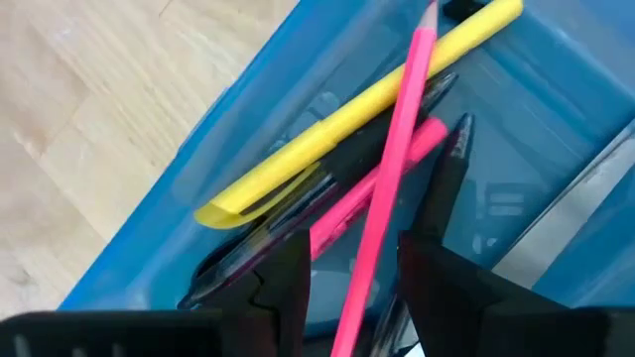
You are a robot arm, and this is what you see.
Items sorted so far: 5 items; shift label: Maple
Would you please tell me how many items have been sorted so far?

So far, 5 items have been sorted.

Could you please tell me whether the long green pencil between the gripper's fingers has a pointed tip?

Yes, but it's pink, not green.

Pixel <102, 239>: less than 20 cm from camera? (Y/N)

Y

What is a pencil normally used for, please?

Writing or drawing.

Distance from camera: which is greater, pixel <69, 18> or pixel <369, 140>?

pixel <69, 18>

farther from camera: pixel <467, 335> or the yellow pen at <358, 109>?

the yellow pen at <358, 109>

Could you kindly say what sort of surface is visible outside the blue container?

A light wooden surface.

